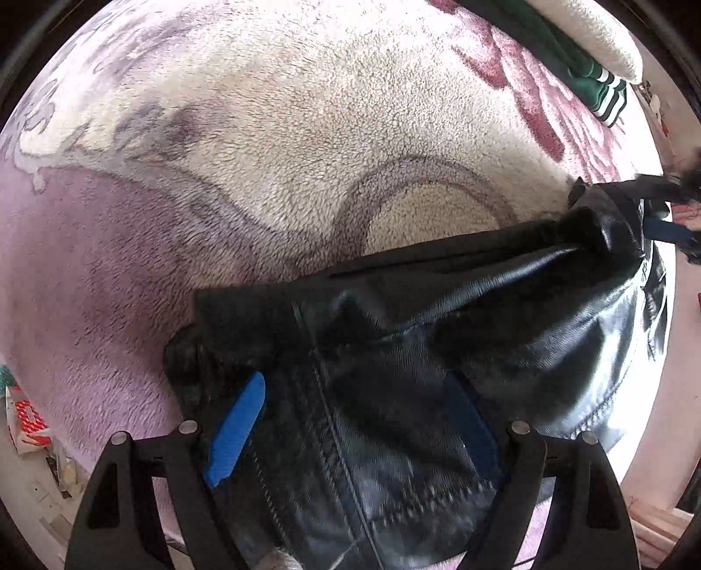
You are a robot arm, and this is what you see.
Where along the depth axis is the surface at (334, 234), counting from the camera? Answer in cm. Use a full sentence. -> The distance between the lens and the surface at (334, 234) is 12.9 cm.
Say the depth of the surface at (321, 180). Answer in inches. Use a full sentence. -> The surface at (321, 180) sits 5.0 in from the camera.
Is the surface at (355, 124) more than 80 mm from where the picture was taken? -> yes
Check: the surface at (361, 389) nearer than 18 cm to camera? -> yes
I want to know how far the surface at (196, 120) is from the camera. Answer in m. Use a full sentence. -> From the viewpoint of this photo, the surface at (196, 120) is 0.111 m away.
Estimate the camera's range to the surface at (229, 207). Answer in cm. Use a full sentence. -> The surface at (229, 207) lies at roughly 11.9 cm from the camera.
